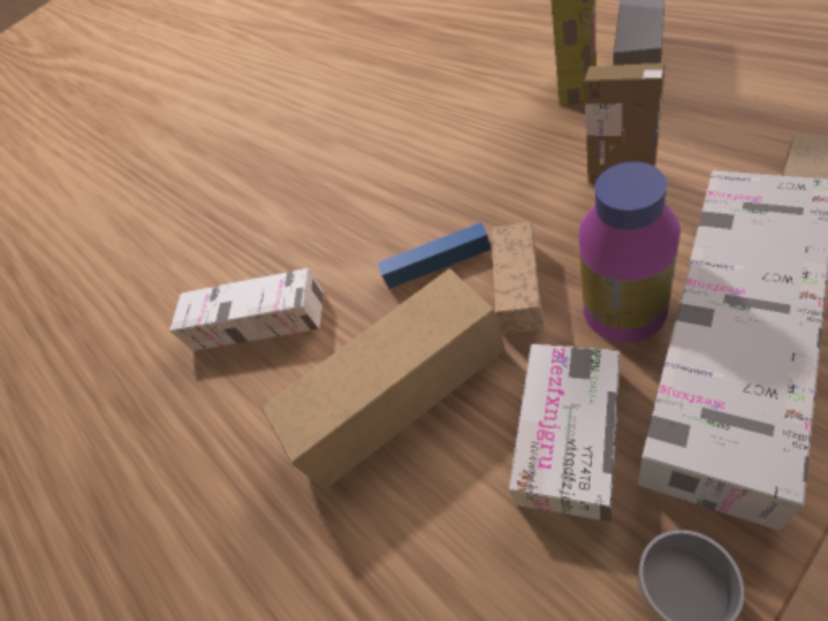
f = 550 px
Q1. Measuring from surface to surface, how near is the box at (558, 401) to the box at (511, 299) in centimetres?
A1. Approx. 2.3 centimetres

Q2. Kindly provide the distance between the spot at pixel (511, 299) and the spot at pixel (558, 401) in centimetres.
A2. Approx. 6.9 centimetres

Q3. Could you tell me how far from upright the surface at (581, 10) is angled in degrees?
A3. Approx. 0°

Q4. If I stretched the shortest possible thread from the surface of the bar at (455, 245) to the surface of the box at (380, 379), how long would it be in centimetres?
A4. Approx. 4.0 centimetres

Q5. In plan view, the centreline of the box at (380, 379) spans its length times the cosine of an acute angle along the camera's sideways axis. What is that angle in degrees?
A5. Approx. 34°

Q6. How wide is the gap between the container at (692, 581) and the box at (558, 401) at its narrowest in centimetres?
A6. Approx. 2.0 centimetres

